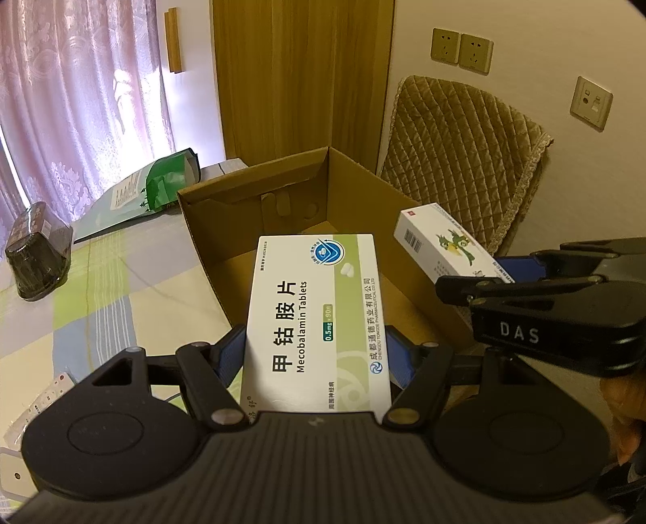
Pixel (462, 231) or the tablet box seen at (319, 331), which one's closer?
the tablet box seen at (319, 331)
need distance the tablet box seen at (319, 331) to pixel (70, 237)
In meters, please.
0.56 m
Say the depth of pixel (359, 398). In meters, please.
0.12 m
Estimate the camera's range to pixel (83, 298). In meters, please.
0.35 m
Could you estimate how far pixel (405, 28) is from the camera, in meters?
0.61 m
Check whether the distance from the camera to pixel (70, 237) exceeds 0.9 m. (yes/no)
no
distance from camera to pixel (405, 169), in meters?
0.76 m
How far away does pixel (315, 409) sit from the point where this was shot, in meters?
0.12 m
